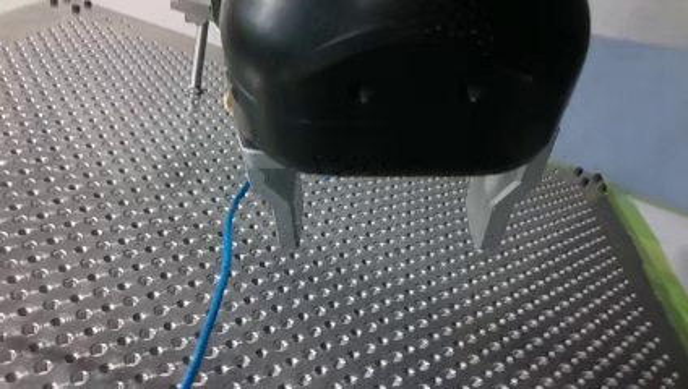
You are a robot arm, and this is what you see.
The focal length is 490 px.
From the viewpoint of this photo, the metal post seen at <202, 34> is 53.9 cm away.
